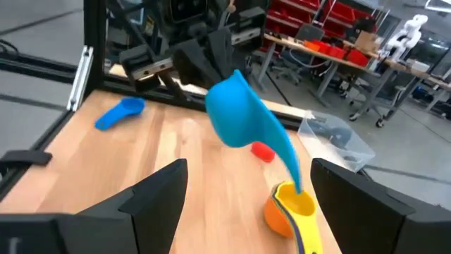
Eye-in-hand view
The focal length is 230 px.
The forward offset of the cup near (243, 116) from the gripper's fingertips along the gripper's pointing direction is 7.7 centimeters.
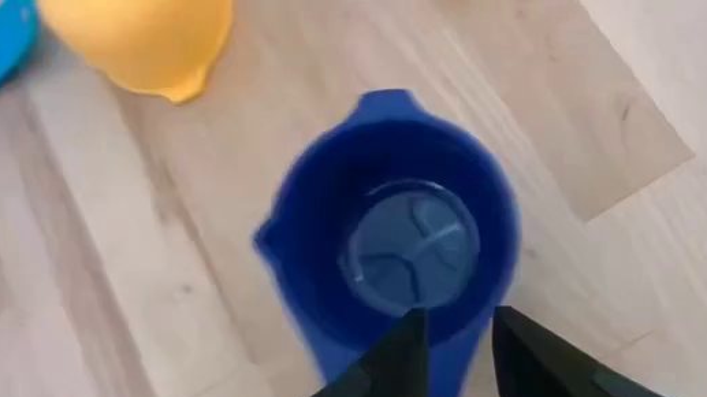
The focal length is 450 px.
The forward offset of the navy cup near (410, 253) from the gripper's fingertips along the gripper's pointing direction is 6.0 centimeters.
